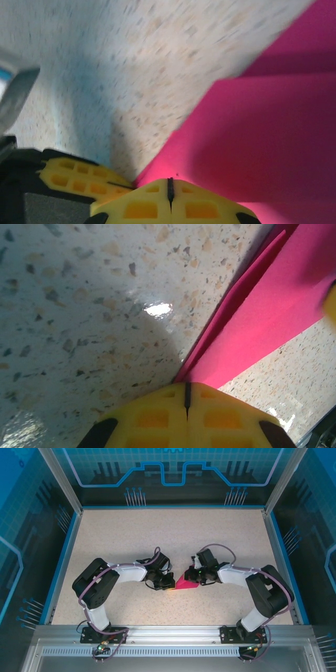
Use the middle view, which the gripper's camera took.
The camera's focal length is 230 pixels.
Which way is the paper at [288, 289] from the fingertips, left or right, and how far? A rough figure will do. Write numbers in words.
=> Right: five centimetres.
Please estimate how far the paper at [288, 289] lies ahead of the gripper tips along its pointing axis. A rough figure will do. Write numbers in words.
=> Three centimetres.
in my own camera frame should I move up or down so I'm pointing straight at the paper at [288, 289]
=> Up.
